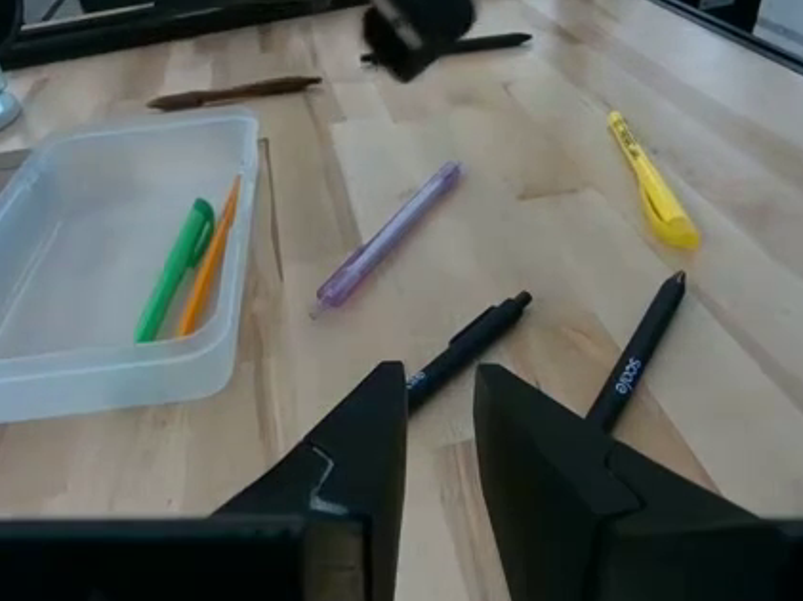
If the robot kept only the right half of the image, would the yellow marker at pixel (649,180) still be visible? yes
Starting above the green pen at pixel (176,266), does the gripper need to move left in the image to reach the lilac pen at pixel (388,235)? no
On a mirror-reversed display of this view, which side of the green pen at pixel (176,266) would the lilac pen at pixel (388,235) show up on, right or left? left
